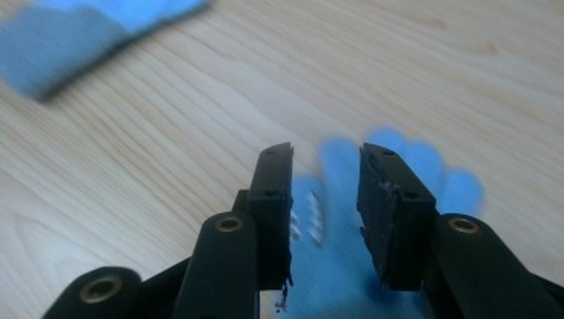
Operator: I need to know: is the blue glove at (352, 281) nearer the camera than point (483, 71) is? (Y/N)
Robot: Y.
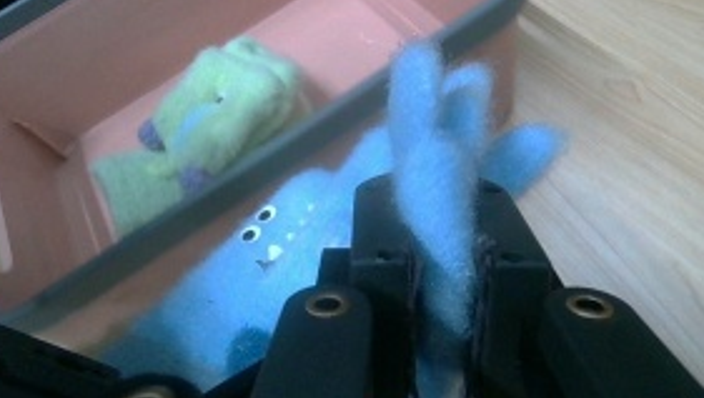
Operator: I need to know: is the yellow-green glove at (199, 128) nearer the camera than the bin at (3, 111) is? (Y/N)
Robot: Y.
